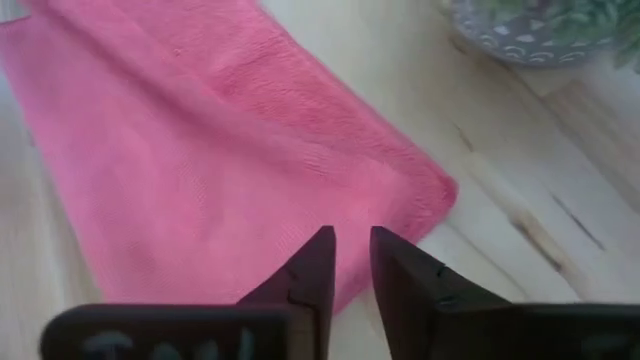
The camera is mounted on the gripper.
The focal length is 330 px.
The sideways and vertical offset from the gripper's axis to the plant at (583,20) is 78 mm right and 69 mm up.
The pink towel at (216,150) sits 106 mm from the gripper's fingertips.
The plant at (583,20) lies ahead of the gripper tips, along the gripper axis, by 26 mm.
